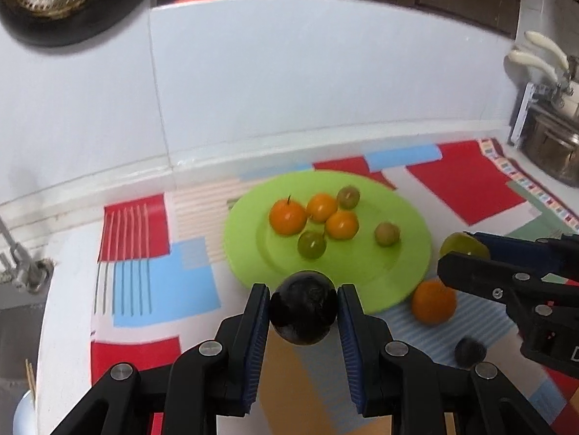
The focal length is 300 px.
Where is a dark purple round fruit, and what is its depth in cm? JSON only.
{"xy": [304, 312], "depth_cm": 10.5}
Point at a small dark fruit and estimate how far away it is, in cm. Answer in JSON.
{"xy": [470, 352], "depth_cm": 19.5}
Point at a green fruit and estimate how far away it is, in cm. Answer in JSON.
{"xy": [463, 245], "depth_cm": 14.0}
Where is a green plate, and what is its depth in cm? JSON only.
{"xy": [395, 271], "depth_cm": 27.5}
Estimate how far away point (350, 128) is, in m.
0.429
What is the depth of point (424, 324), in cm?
24.1
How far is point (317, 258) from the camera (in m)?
0.296
